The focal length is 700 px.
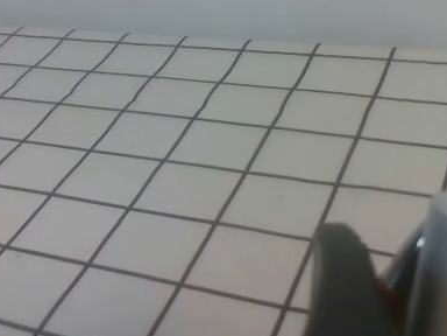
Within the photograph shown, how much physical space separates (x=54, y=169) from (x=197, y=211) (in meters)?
0.10

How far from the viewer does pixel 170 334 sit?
0.967 feet

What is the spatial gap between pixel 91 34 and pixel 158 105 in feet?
0.44

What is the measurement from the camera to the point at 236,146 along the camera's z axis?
0.40m

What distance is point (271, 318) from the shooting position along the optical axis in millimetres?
295

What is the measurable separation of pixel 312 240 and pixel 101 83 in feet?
0.71

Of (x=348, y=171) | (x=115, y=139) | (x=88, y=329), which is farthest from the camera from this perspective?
(x=115, y=139)

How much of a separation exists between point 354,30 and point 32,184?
22.8 centimetres

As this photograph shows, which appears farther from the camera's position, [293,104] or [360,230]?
[293,104]

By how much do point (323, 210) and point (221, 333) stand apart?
8.7 cm

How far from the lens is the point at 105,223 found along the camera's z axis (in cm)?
36.0

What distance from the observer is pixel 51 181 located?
39.7 cm

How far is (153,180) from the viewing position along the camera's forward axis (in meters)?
0.39

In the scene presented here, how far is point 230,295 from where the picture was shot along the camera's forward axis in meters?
0.31

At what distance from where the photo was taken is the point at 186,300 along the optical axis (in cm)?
30.9

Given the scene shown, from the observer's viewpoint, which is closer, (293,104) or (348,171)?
(348,171)

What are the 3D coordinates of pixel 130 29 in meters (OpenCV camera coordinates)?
(-0.071, -0.106, 0.535)

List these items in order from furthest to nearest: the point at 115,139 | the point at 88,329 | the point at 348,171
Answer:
the point at 115,139 > the point at 348,171 > the point at 88,329

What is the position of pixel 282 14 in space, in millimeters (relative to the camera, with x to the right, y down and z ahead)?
(40, -104, 475)

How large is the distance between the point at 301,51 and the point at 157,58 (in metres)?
0.10

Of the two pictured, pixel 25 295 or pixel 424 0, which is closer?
pixel 25 295

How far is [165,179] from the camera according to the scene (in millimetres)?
384

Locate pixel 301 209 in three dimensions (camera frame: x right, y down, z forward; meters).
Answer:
(0.039, 0.020, 0.349)
